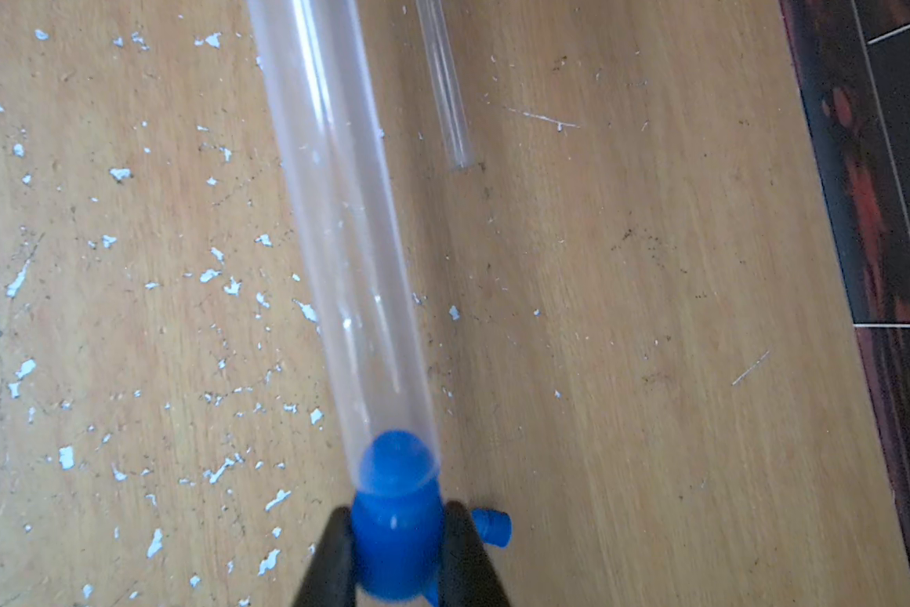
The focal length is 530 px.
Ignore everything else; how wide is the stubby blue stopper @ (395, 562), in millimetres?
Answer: 15 millimetres
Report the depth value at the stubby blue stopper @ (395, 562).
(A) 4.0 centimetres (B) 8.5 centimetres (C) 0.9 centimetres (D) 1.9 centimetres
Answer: B
